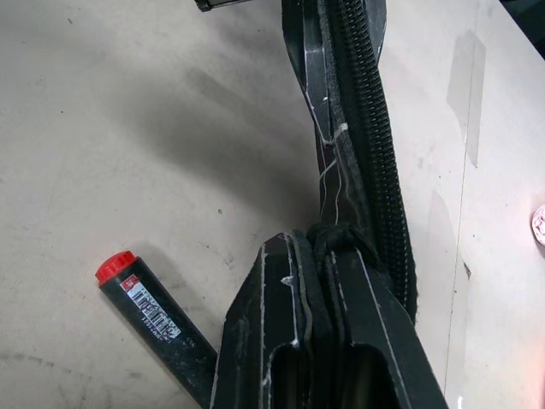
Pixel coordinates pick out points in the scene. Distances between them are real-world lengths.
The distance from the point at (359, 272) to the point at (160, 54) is fifteen centimetres.
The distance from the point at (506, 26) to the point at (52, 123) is sixty centimetres.
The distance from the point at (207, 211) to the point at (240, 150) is four centimetres.
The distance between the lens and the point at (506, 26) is forty-nine centimetres.
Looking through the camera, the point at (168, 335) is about thirteen centimetres away.
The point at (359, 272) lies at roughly seven centimetres from the camera.
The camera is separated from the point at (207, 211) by sixteen centimetres.
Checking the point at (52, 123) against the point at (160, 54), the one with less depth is the point at (52, 123).
